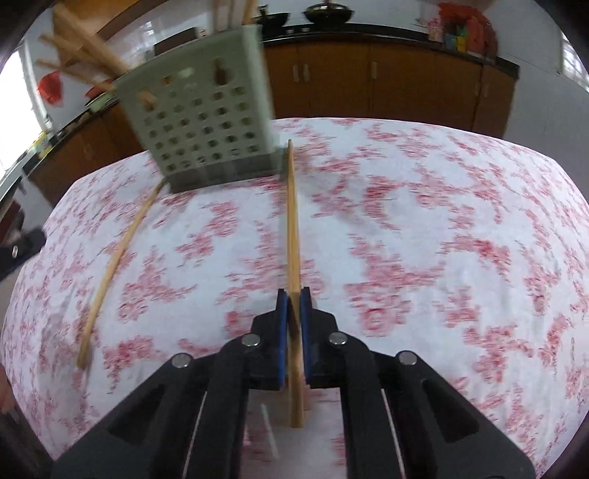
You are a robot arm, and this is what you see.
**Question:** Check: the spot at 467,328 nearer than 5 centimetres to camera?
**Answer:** no

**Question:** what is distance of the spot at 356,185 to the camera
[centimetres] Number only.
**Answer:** 19.1

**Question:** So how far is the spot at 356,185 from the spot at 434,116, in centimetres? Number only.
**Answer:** 144.5

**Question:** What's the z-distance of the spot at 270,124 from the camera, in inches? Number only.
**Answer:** 7.1

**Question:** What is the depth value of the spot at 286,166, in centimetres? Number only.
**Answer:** 22.1

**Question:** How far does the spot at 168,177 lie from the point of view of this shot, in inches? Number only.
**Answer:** 8.2

